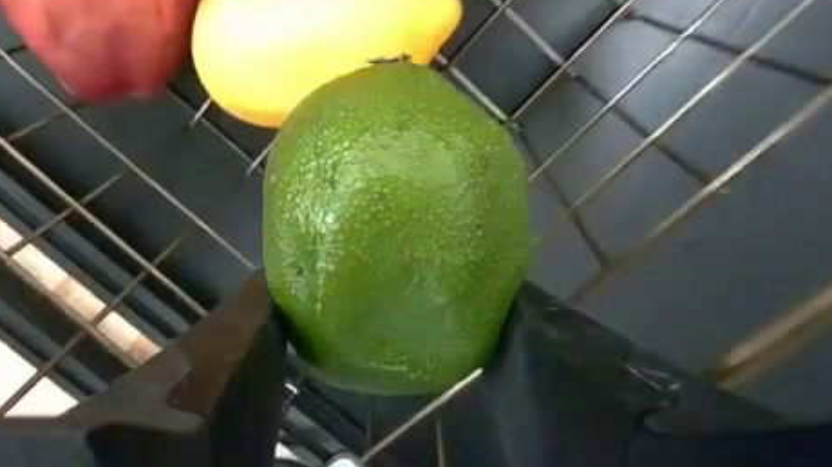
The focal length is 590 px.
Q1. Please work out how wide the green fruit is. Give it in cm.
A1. around 4.0 cm

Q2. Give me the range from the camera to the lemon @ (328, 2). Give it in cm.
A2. around 15.4 cm

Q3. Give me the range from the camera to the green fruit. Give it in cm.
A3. around 8.1 cm

